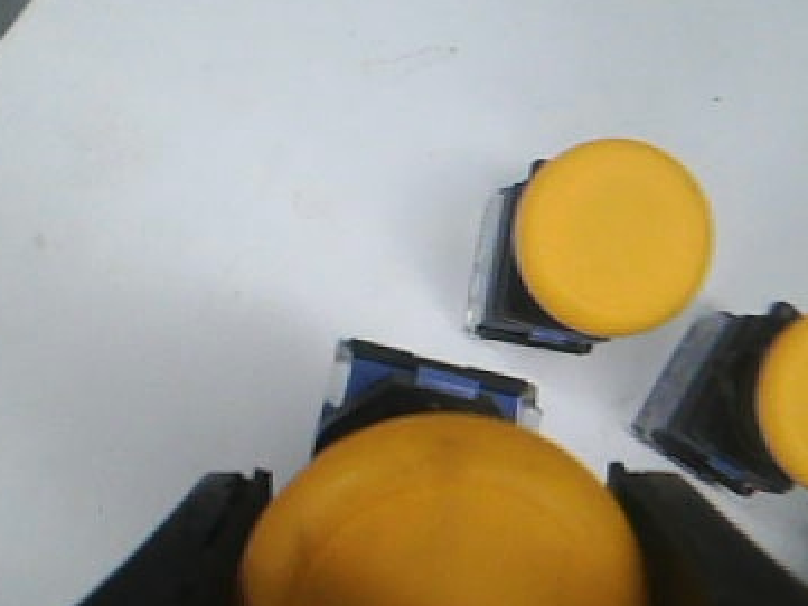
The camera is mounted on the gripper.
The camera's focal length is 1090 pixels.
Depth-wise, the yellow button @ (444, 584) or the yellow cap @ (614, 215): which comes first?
yellow button

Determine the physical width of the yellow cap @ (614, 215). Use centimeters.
3.6

